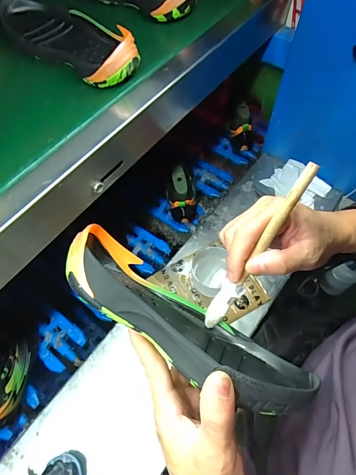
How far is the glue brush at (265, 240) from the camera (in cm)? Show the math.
Edges: (314, 163), (207, 328)
True size parallel to the image plane ≈ 17.9 cm
Size in pixels = sqrt((314 - 207)^2 + (328 - 163)^2) = 197 px
Focal length ≈ 320 px
Distance = focal length * true size / size in pixels = 320 * 17.9 / 197 = 29.1 cm
